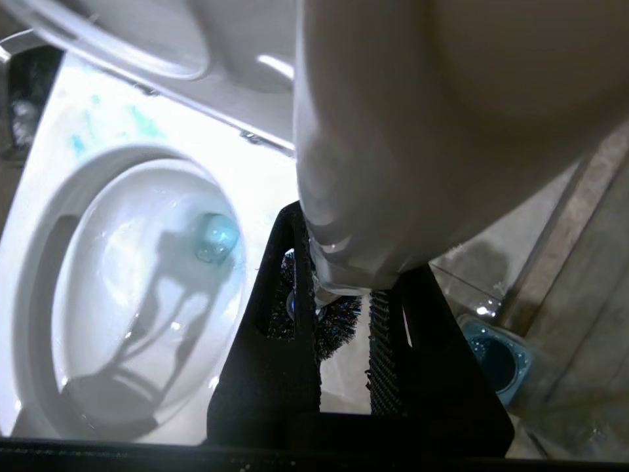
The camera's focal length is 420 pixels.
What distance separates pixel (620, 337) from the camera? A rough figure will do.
Approx. 70 cm
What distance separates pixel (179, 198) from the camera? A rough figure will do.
Approx. 61 cm
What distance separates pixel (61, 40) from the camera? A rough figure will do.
Approx. 43 cm
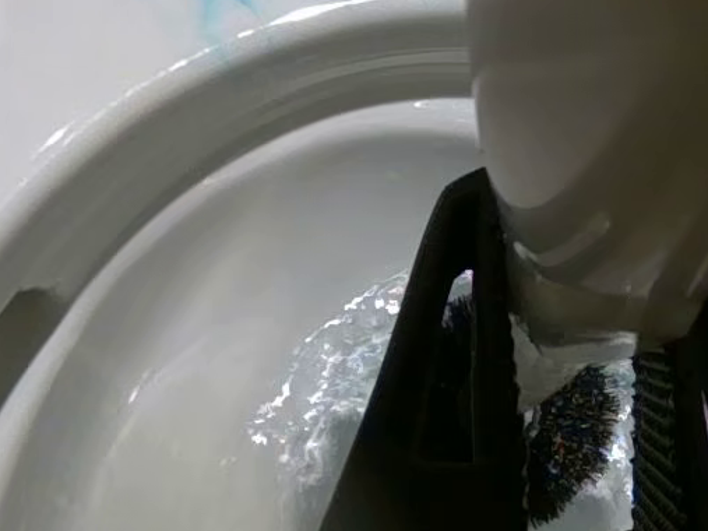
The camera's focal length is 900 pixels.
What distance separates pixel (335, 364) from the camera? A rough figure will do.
Approx. 37 cm
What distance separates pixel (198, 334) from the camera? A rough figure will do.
Approx. 33 cm
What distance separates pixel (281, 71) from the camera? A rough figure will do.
Approx. 25 cm
